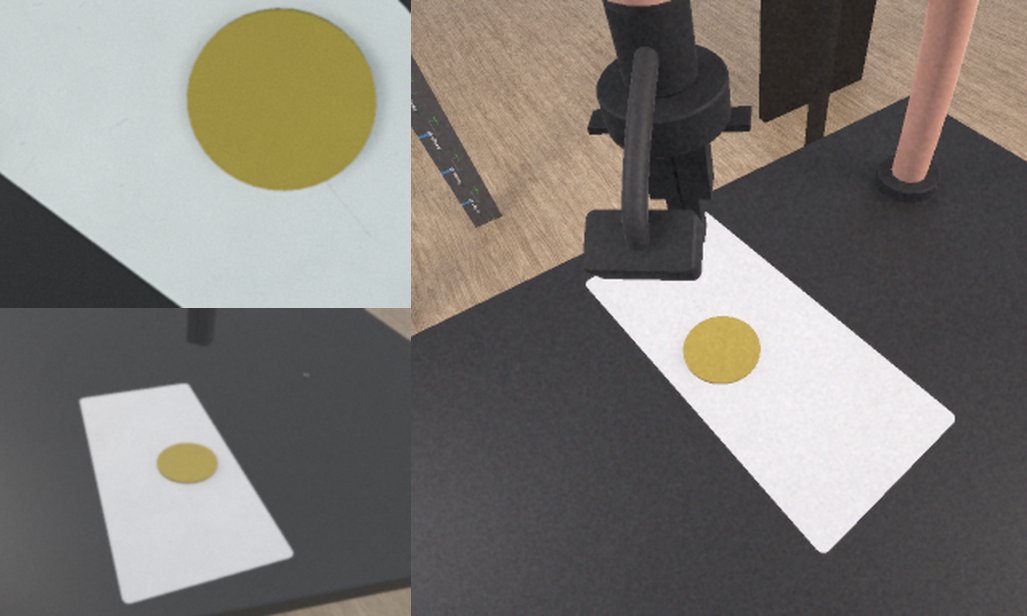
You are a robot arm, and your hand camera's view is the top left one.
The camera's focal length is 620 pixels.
### what depth is the coaster at (281, 100) at
About 304 millimeters.

### Estimate the distance that separates the coaster at (281, 100) and the spot at pixel (379, 2).
About 64 millimeters.

### Please give distance of the spot at pixel (233, 63) from the spot at pixel (100, 74).
About 67 millimeters.

### What distance separates the spot at pixel (209, 253) from the camera?
About 353 millimeters.

### Tell me the distance from the viewpoint to the spot at pixel (123, 230).
About 356 millimeters.

### What is the depth value of the spot at pixel (379, 2)?
About 282 millimeters.

### Could you estimate how far the spot at pixel (233, 63) is from the camera?
About 301 millimeters.

### In this picture, how far from the camera is the spot at pixel (100, 74)?
About 319 millimeters.

